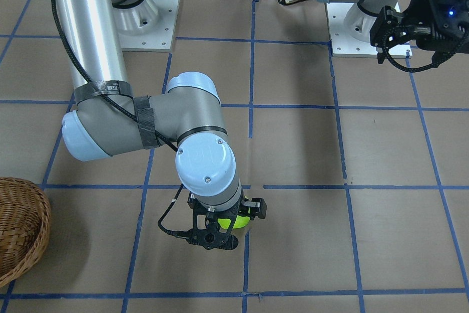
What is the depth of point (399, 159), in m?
0.909
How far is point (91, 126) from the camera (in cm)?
48.6
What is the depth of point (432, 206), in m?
0.852
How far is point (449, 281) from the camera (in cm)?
76.6
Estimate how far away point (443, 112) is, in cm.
98.8
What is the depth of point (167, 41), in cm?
106.2
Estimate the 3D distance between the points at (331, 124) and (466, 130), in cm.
37.6
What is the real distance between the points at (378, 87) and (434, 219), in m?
0.403
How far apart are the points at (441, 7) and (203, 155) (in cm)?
34.7
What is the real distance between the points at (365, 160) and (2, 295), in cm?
85.1
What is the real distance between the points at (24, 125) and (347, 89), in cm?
87.8
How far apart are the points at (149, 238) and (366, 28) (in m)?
0.835
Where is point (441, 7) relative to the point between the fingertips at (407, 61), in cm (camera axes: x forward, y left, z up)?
-16.3, 1.9, 3.1
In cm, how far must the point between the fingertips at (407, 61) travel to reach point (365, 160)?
37.0
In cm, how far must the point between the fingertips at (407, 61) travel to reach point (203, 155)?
37.0
